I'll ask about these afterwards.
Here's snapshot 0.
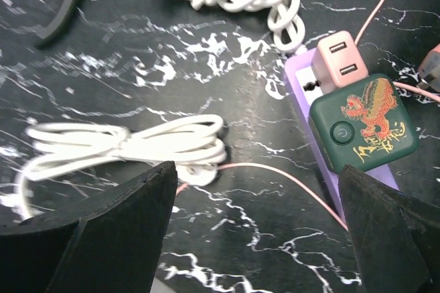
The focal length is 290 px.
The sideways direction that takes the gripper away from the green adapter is left.
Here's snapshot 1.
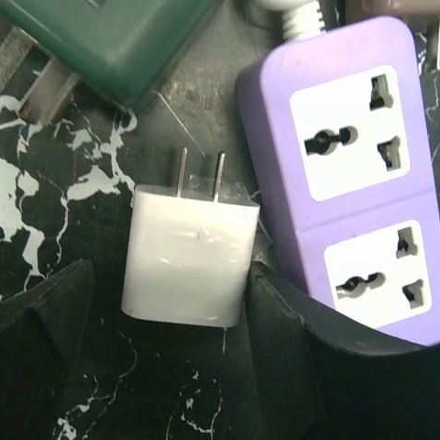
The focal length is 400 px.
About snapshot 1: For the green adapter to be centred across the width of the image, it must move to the right.
